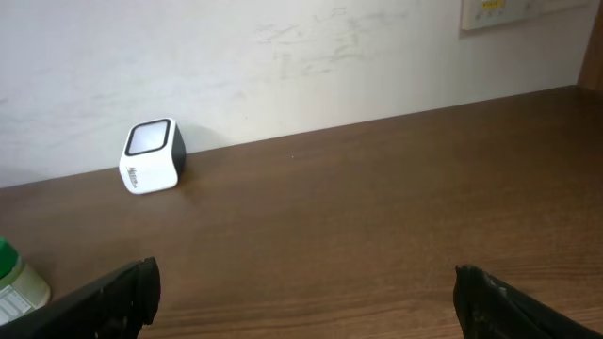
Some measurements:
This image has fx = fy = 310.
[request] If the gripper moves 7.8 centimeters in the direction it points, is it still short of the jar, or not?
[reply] Yes
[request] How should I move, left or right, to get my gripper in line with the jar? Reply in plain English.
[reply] To center on the jar, the arm must translate left.
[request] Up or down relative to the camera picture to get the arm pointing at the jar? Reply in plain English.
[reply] Aiming the end effector at the jar requires, in the camera image, a move down.
